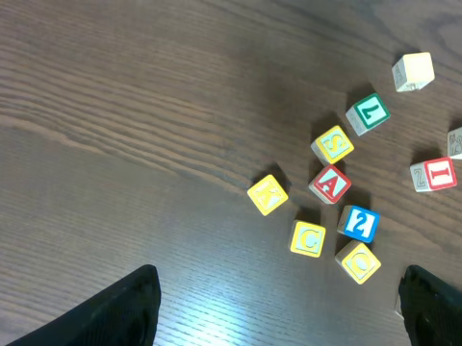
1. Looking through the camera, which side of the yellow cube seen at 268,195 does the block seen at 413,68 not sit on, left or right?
left
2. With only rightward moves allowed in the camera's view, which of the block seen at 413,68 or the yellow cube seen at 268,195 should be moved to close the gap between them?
the yellow cube
